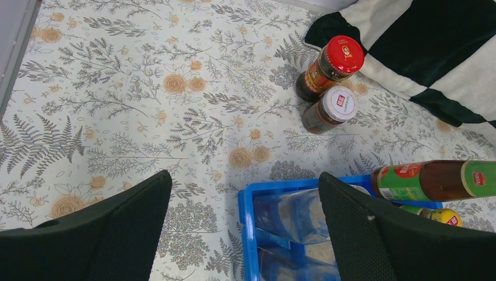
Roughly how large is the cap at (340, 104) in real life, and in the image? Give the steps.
True size ≈ 6.1 cm
Edge pixels: (332, 87), (348, 119)
Size in pixels = √((348 - 332)² + (119 - 87)²) = 36 px
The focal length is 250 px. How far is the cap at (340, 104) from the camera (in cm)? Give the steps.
Depth = focal length · true size / size in pixels = 250 · 6.1 / 36 = 42.4 cm
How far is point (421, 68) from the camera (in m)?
0.48
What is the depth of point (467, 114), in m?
0.52
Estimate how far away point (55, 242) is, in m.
0.06
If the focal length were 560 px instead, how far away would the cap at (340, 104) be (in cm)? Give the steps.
Depth = focal length · true size / size in pixels = 560 · 6.1 / 36 = 94.9 cm
